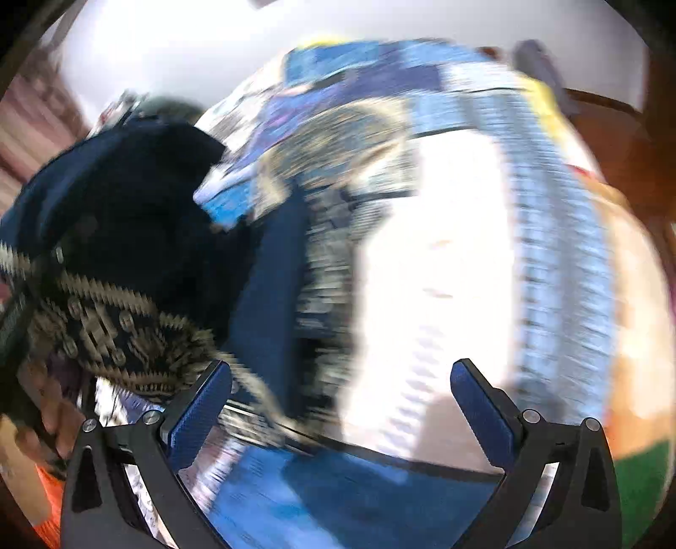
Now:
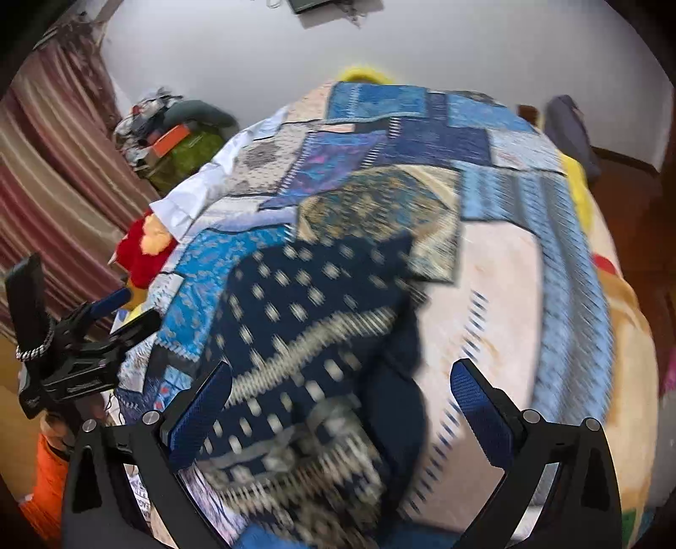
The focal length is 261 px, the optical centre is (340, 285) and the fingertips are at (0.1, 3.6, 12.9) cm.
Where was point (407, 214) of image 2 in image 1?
[360, 140]
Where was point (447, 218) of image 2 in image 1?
[402, 137]
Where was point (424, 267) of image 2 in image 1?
[380, 185]
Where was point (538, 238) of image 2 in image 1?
[498, 141]
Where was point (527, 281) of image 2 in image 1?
[491, 177]
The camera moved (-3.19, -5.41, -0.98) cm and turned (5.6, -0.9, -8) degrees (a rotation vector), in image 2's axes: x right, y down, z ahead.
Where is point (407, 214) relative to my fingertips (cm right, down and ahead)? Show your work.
In image 1: (360, 140)
Lens distortion: too large to triangulate
Depth by eye ≈ 30.3 cm
Right of the camera ≈ 8.2 cm
Down from the camera ≈ -8.7 cm
From the fingertips = (right, down, depth) - fingertips = (8.2, -8.7, 30.3) - (0.1, 3.6, 12.9) = (8.1, -12.3, 17.4) cm
Between the fingers? no
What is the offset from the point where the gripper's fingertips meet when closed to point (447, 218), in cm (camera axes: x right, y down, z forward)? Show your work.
In image 1: (402, 137)
Lens distortion: too large to triangulate
Depth by eye ≈ 28.2 cm
Right of the camera ≈ 12.6 cm
Down from the camera ≈ -7.8 cm
From the fingertips = (right, down, depth) - fingertips = (12.6, -7.8, 28.2) - (0.1, 3.6, 12.9) = (12.5, -11.4, 15.3) cm
Between the fingers? no
